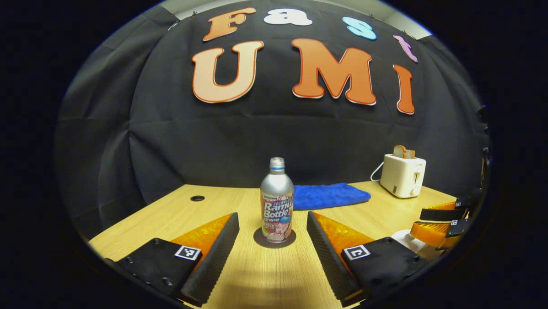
Is the spot at pixel <336, 180> less than 1 m from the camera?
A. Yes
B. No
-> A. Yes
Estimate depth: the spot at pixel <209, 107>.
A. 0.257 m
B. 0.179 m
C. 0.368 m
-> C. 0.368 m
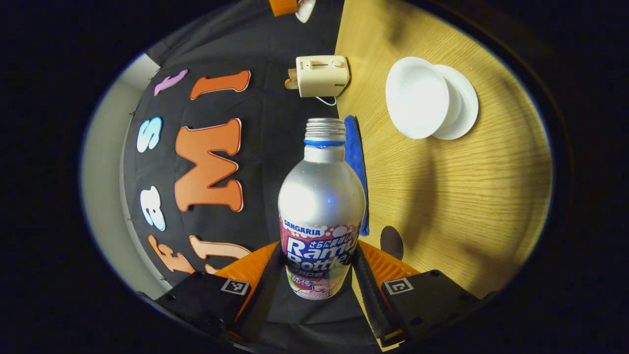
Is the spot at pixel <320, 158> less than 0.05 m from the camera?
A. No
B. Yes
-> A. No
Estimate depth: the spot at pixel <434, 205>.
A. 0.148 m
B. 0.037 m
C. 0.093 m
D. 0.058 m
-> A. 0.148 m
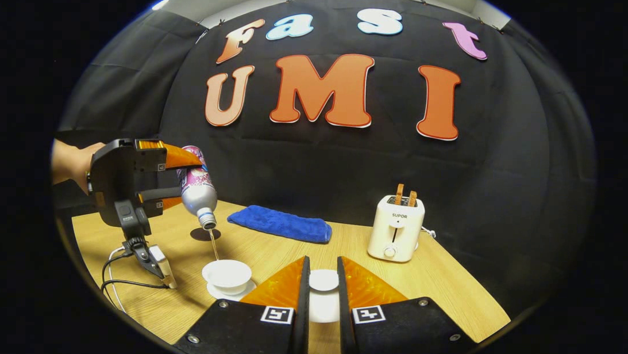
Is the white teacup lid @ <323, 280> less than 0.2 m from the camera?
A. No
B. Yes
-> B. Yes
Estimate depth: the cream toaster @ <395, 228>.
A. 0.357 m
B. 1.613 m
C. 0.168 m
D. 0.759 m
-> A. 0.357 m
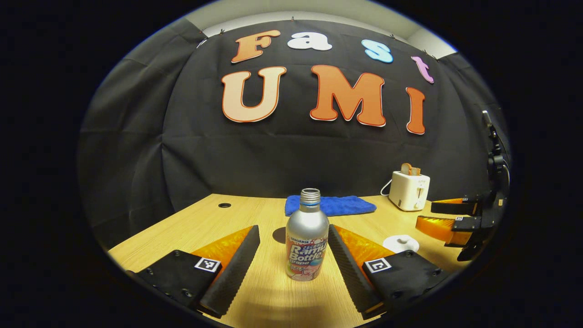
Is the spot at pixel <295, 220> less than 0.26 m from the camera?
A. Yes
B. No
-> A. Yes
Estimate depth: the spot at pixel <179, 167>.
A. 0.542 m
B. 0.256 m
C. 0.121 m
-> A. 0.542 m
